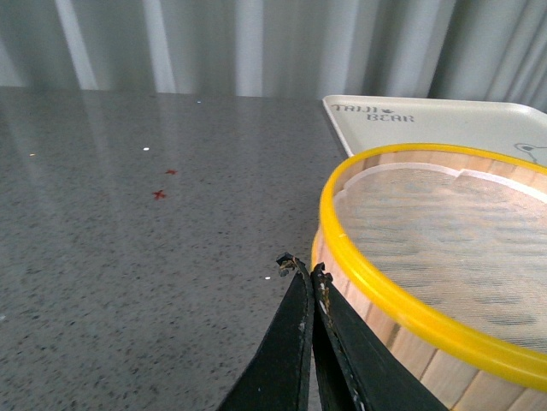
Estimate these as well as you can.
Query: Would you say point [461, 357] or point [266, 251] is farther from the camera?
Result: point [266, 251]
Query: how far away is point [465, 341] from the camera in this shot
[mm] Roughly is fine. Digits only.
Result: 145
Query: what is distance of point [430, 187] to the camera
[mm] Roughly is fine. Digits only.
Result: 317
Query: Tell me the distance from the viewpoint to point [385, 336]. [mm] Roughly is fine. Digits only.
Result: 177
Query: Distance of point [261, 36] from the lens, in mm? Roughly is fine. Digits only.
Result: 570
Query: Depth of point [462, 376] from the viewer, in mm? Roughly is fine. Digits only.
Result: 153
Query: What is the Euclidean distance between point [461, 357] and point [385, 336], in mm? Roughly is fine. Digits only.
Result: 38
